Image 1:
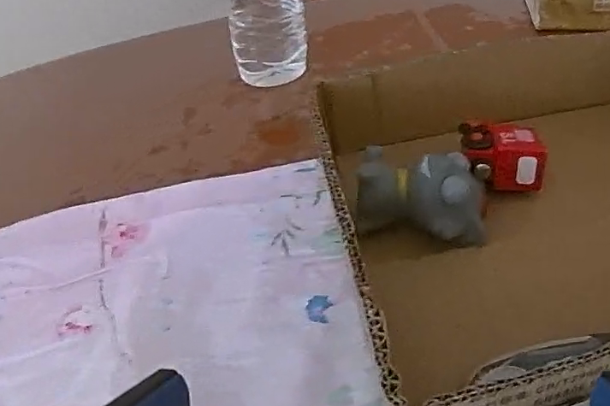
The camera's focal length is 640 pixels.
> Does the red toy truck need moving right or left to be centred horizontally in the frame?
left
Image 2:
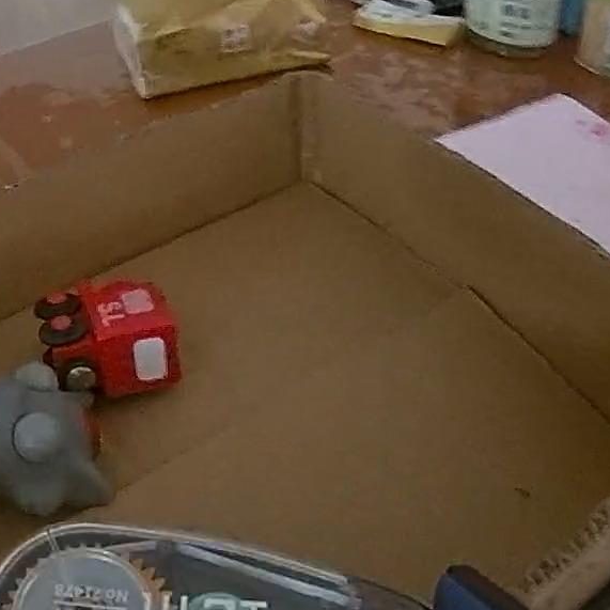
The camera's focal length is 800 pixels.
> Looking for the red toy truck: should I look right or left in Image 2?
left
